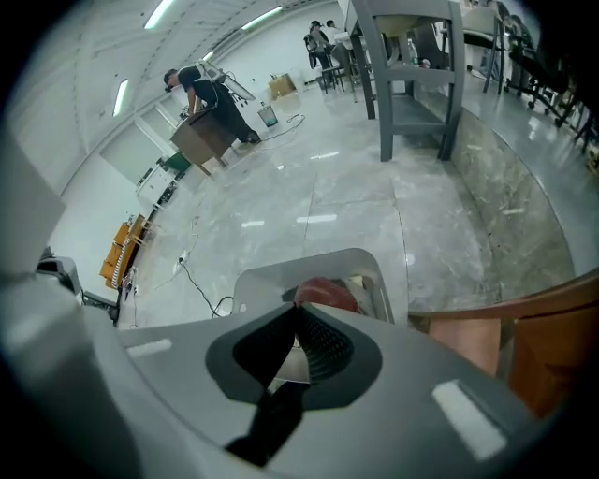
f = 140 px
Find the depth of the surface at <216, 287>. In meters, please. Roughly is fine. 0.72
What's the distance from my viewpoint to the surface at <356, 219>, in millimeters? 587
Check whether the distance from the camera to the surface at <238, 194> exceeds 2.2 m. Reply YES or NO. NO
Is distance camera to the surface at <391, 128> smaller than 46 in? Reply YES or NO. YES
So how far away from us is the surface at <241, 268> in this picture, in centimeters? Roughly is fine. 71
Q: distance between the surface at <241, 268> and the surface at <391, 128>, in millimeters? 1023
